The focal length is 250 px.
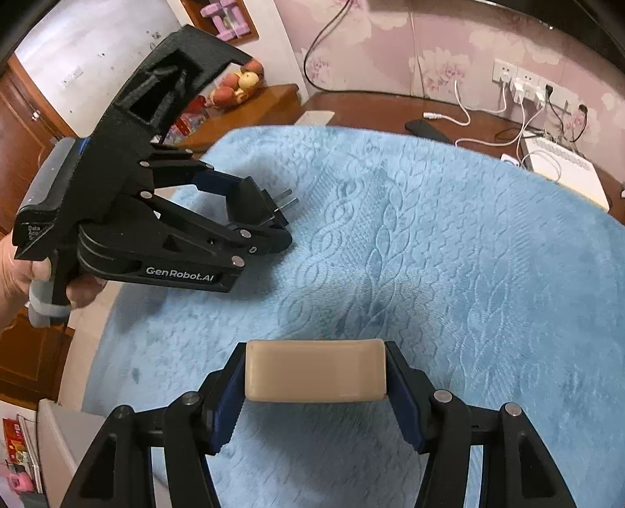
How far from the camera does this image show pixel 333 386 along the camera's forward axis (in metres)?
0.087

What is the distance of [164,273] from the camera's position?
99 mm

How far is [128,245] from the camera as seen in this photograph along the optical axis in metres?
0.085

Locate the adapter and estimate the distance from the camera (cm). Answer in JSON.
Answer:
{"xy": [247, 206], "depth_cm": 18.6}

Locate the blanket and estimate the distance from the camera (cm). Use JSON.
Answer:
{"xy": [437, 258], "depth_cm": 16.4}

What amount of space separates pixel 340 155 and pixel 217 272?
178mm

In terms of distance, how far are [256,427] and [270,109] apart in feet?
2.901

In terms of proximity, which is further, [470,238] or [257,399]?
[470,238]

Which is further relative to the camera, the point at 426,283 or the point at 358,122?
the point at 358,122

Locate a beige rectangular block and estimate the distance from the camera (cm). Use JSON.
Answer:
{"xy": [316, 371], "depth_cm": 8.9}

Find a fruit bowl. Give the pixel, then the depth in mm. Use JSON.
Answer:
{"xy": [235, 87], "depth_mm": 765}

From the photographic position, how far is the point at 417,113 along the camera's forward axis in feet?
2.378

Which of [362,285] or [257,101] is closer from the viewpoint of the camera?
[362,285]

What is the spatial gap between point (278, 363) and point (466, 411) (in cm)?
7.1

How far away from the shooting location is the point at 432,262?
164 millimetres

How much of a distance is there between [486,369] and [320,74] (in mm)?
1134

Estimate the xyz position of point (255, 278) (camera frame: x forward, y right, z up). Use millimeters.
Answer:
(196, -45, -19)

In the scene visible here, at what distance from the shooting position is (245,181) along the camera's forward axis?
0.200 metres

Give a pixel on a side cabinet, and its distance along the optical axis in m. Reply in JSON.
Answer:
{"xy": [247, 110], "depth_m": 0.792}

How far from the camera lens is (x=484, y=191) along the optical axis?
0.179 m

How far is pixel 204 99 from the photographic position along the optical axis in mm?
799

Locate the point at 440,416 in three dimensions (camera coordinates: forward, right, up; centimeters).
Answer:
(6.1, 4.1, -5.1)
